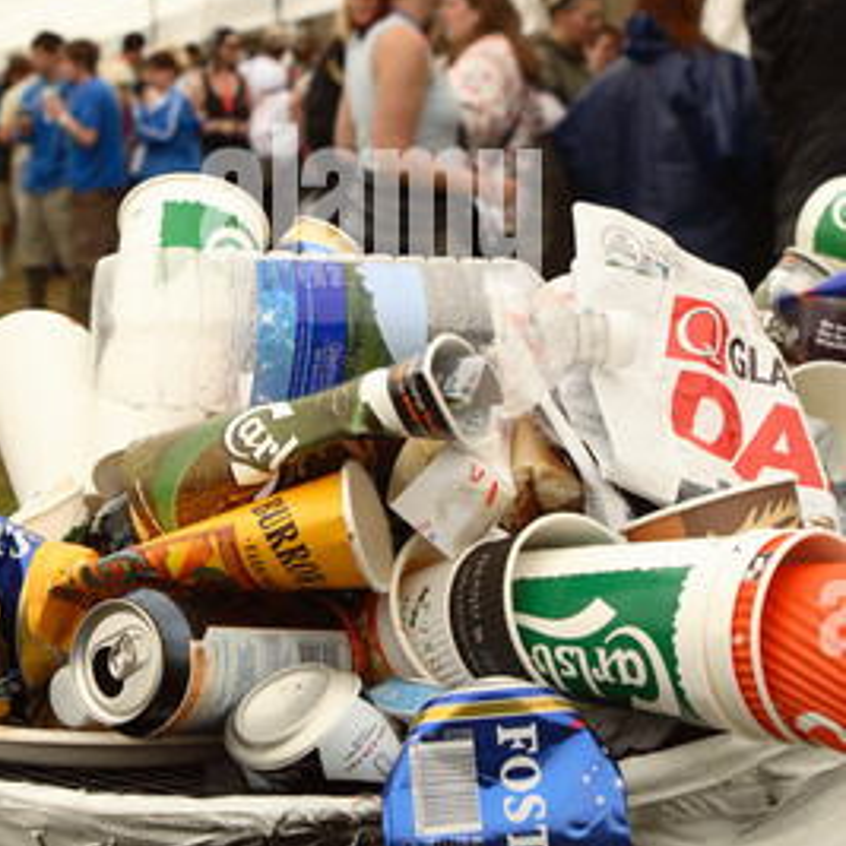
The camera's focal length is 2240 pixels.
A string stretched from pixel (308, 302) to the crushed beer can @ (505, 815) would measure 0.331 meters.
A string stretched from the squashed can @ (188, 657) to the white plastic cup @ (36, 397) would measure 0.390 meters.
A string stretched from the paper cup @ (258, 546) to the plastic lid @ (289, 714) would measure 0.080 meters.
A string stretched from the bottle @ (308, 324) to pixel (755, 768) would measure 0.327 meters.
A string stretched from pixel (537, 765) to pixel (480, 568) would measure 0.115 meters.
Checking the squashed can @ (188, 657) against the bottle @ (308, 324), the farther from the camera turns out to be the bottle.
